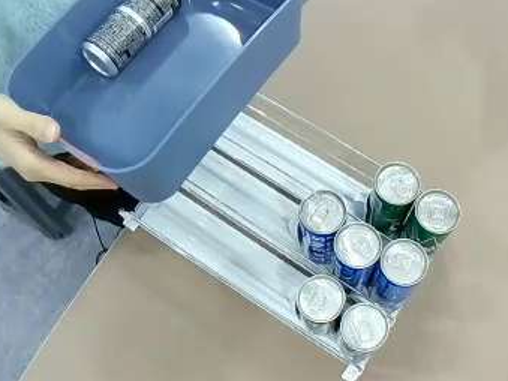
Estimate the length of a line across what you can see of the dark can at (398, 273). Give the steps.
Actual span ≈ 4.4 cm
Edge pixels: (380, 261), (415, 284)
Apparent span = √((415 − 380)² + (284 − 261)²) = 42 px
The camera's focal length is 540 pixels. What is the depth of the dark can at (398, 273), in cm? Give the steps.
Distance = focal length × actual span ÷ apparent span = 540 × 4.4 ÷ 42 = 56.6 cm
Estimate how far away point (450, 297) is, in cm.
69.1
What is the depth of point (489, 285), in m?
0.694
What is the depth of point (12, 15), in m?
0.520
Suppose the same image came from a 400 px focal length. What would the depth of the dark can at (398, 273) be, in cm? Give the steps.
Distance = focal length × actual span ÷ apparent span = 400 × 4.4 ÷ 42 = 41.9 cm
